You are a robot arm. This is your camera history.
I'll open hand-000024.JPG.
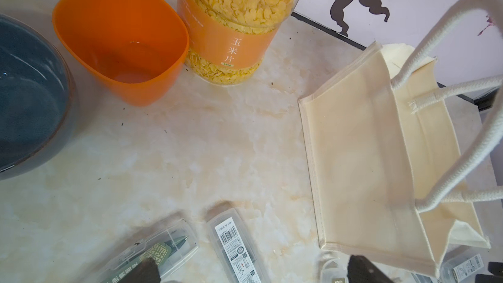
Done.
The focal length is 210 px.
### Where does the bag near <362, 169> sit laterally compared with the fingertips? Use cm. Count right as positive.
+14.3

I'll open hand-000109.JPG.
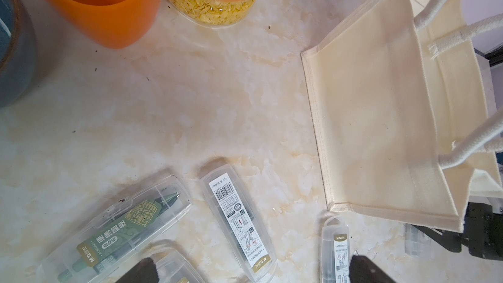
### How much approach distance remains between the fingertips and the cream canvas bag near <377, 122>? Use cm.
15.5

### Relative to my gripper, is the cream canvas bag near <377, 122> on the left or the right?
right

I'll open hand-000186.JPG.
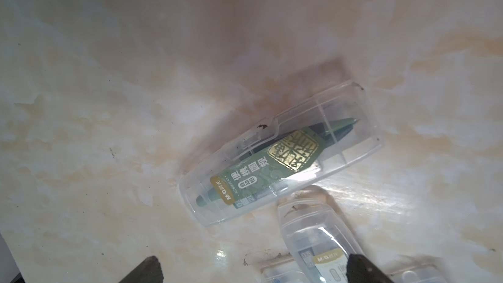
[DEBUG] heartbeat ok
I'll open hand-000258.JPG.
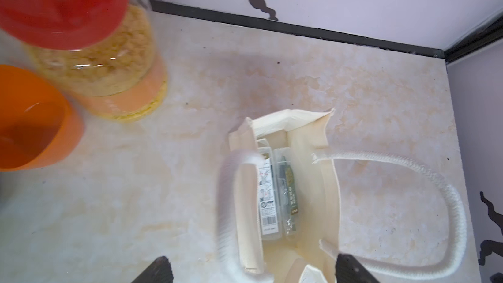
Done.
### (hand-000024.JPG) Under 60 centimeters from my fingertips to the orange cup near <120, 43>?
Yes.

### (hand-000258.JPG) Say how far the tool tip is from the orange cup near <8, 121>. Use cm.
40.1

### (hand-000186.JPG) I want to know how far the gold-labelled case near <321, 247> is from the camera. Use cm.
16.0

